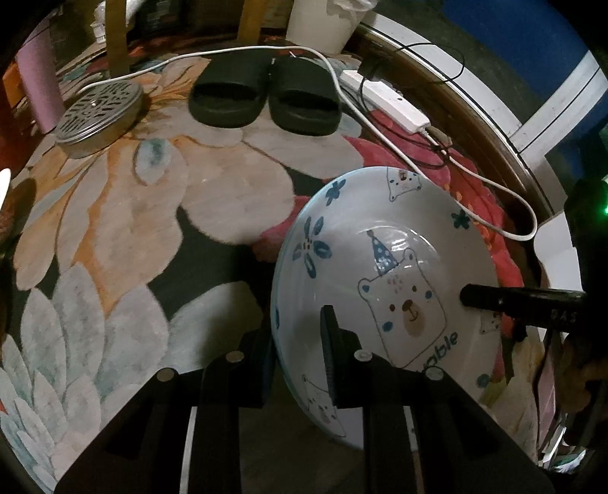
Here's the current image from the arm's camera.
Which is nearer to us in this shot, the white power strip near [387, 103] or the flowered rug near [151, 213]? The flowered rug is closest.
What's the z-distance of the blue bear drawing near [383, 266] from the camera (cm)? The blue bear drawing near [383, 266] sits about 15.5 cm away.
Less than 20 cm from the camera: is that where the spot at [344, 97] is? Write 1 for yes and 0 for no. 0
